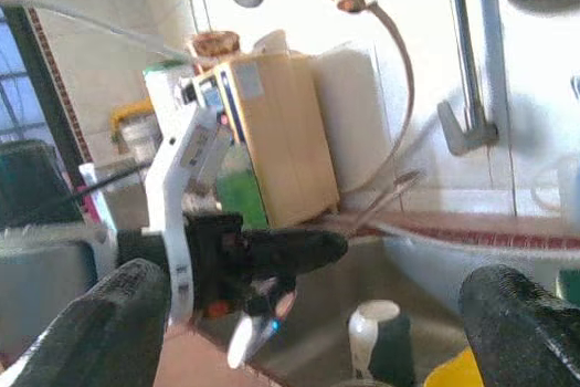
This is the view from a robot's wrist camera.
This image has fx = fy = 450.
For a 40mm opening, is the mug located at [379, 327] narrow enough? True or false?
False.
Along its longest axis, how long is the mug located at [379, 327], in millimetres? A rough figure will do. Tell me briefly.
Around 104mm, longest side.
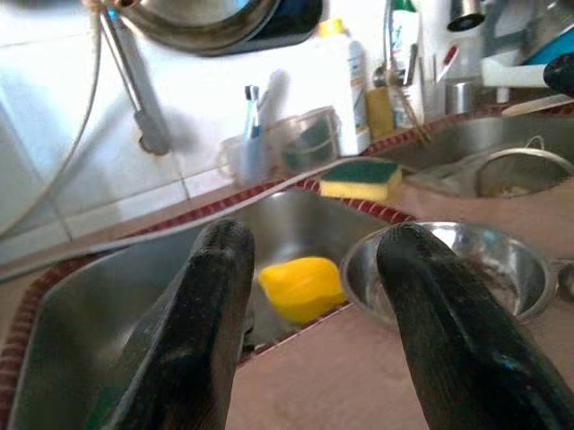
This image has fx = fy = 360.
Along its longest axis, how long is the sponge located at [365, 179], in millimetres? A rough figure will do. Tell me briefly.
Around 108mm, longest side.
